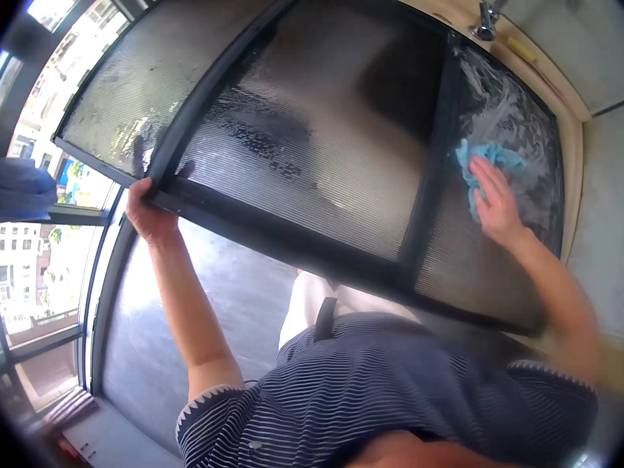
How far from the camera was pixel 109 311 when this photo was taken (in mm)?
1190

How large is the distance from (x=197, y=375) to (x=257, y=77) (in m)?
0.413

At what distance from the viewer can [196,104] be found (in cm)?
25.4

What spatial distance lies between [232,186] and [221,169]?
0.029m

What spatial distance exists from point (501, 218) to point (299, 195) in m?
0.275

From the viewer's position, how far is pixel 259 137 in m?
0.273

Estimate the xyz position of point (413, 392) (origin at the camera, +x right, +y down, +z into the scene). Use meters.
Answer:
(0.092, 0.150, 0.174)

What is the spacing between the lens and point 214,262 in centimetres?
126.9

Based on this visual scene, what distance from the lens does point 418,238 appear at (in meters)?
0.272

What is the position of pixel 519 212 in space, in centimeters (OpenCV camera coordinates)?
(36.6, -3.5, 30.5)

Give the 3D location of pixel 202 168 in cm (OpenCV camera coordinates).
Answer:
(-13.8, -8.1, 27.1)

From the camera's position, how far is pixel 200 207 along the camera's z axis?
259 millimetres

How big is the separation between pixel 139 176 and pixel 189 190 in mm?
85

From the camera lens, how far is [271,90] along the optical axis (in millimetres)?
278

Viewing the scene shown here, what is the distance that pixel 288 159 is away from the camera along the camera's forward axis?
0.272 metres

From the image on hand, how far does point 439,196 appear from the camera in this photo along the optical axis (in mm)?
279
